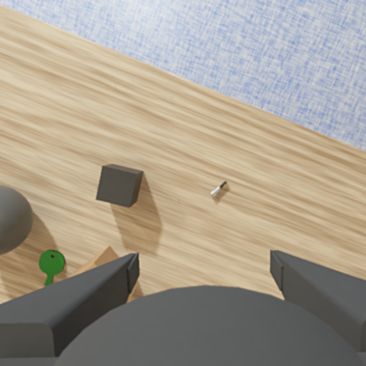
How much distance lies between the surface at (326, 239) and the key at (51, 264), point to point?
(A) 29 cm
(B) 20 cm
=> (A)
Is the gap between the camera and the key at (51, 264) smaller than 60 cm?
(A) Yes
(B) No
=> (A)
Kindly provide the distance between the block at (119, 185) and the bolt at (218, 188).
(A) 10 cm
(B) 2 cm
(C) 6 cm
(D) 3 cm
=> (A)
please estimate depth for the bolt at (218, 188)
(A) 30 cm
(B) 49 cm
=> (A)
I need the actual distance from the surface at (181, 6) to the surface at (71, 122), not the on-screen one.
(A) 327 cm
(B) 92 cm
(C) 617 cm
(D) 173 cm
=> (B)
I'd like to know which is nearer the camera: the block at (119, 185) or the surface at (181, 6).
(A) the surface at (181, 6)
(B) the block at (119, 185)
=> (B)
how much further back is the surface at (241, 9) compared to the surface at (326, 239)
(A) 72 cm
(B) 114 cm
=> (A)
